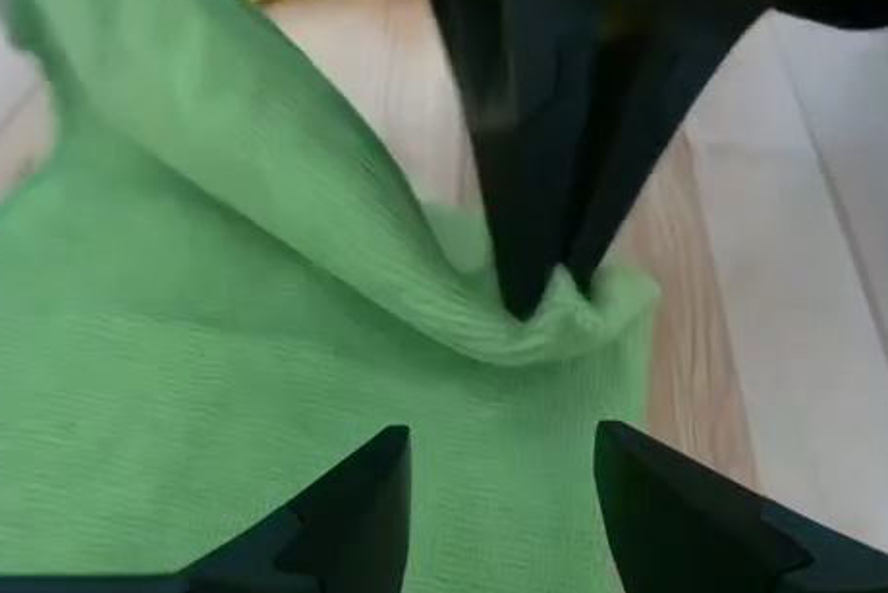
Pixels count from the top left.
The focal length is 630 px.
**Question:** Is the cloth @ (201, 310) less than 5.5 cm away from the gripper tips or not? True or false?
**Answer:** False.

